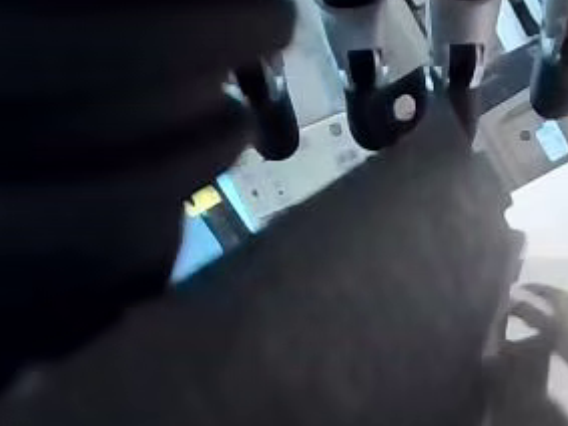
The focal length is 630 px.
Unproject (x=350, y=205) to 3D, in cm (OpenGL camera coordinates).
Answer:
(1.0, 0.1, -9.0)

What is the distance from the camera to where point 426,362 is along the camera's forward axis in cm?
9.3

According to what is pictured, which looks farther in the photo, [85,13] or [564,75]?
[564,75]

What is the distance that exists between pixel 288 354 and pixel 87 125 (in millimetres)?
36

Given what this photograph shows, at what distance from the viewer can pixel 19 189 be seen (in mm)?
61

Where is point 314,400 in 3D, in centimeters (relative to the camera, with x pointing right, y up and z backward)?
(0.4, -2.4, -8.0)

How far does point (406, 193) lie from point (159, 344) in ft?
0.160

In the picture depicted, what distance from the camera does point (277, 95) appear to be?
16.6 centimetres

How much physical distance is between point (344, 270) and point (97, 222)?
34mm

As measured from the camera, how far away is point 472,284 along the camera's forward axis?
113 mm

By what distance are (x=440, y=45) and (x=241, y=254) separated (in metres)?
0.075

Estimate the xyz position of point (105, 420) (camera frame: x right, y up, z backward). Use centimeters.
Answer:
(-1.7, -2.0, -6.4)

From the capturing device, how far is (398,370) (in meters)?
0.089

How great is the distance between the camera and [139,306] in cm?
6.7

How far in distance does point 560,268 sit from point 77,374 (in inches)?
4.41

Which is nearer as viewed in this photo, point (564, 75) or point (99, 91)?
point (99, 91)

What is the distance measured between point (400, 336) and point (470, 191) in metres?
0.047

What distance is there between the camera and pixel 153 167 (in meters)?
0.066

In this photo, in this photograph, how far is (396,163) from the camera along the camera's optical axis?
104 mm

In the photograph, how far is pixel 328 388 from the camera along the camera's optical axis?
81 mm
